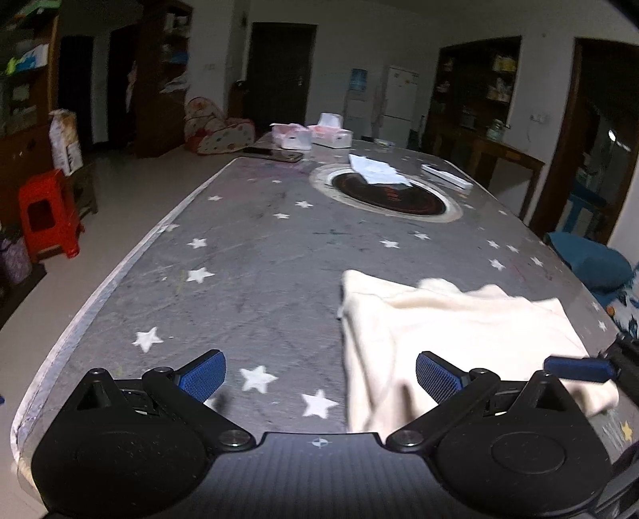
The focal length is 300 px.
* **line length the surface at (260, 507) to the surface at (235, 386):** 155 millimetres
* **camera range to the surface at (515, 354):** 217 millimetres
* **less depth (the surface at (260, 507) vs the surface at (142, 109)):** The surface at (260, 507)
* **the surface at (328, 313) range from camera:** 256 millimetres
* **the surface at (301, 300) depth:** 265 millimetres
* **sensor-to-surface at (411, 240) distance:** 394 millimetres
